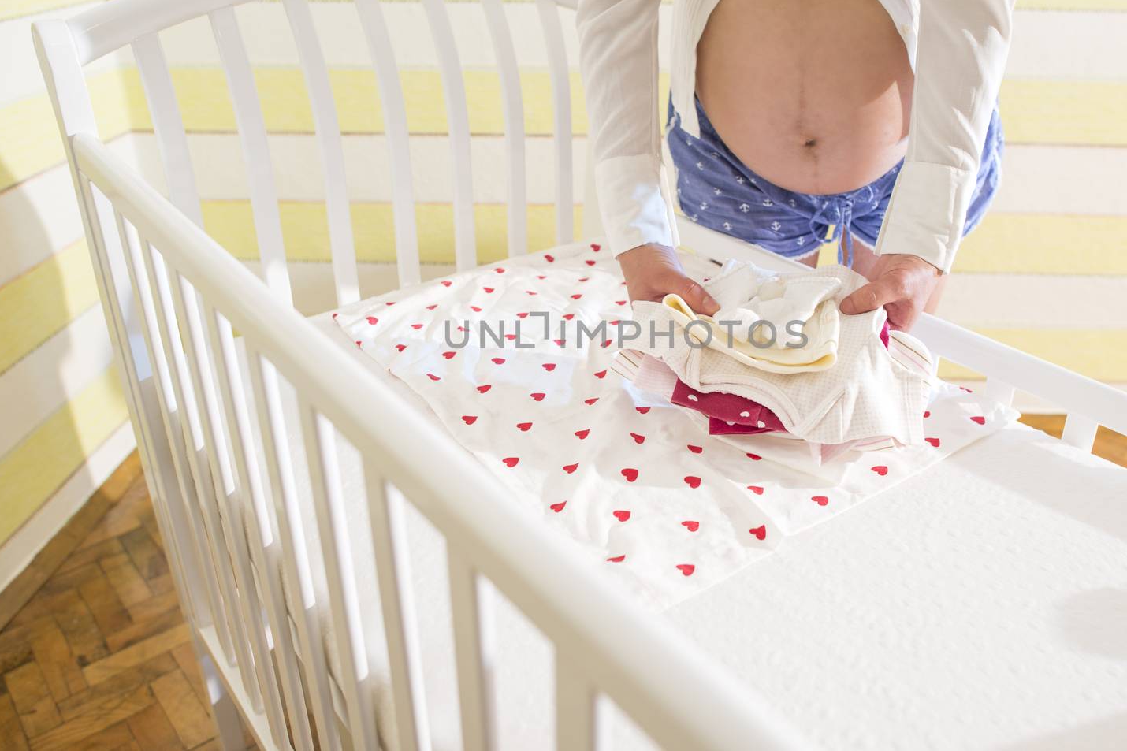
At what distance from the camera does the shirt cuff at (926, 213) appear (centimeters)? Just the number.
108.3
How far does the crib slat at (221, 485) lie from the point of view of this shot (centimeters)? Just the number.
105.7
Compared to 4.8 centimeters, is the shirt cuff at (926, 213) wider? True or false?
True
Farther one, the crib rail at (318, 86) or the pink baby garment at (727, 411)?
crib rail
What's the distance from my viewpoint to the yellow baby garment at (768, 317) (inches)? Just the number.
44.2
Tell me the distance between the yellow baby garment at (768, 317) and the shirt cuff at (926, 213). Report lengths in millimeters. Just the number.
185
